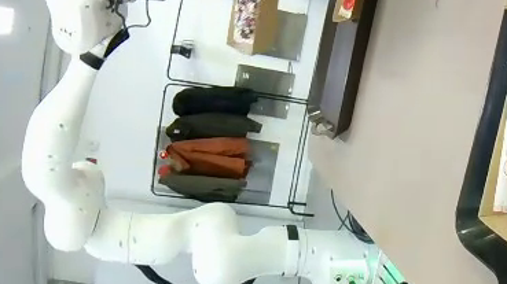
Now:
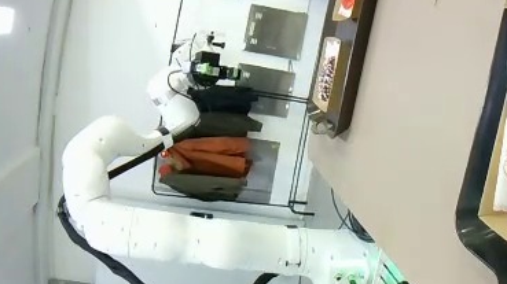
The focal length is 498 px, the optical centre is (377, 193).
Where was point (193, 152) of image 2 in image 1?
[192, 153]
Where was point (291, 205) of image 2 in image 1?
[291, 206]
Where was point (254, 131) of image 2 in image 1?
[254, 131]
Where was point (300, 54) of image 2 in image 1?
[299, 55]
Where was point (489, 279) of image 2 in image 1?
[489, 280]
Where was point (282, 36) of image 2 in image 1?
[282, 37]
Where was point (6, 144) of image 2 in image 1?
[5, 145]
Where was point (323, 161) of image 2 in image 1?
[323, 162]
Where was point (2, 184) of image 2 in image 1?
[1, 185]
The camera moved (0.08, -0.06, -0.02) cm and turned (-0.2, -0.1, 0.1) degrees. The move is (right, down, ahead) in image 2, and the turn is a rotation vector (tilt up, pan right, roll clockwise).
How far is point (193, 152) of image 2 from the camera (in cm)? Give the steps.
Match in image 1: (192, 153)
Lens distortion: too large to triangulate
Depth by eye ≈ 395.5 cm
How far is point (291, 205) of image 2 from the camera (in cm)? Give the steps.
Match in image 1: (291, 206)
Lens distortion: small
Without the rotation = (291, 206) rotated by (0.2, 0.1, -0.1) degrees = (292, 204)
Disparity in x = 292 - 291 = 1 px, too small to triangulate
Depth by eye ≈ 459.7 cm
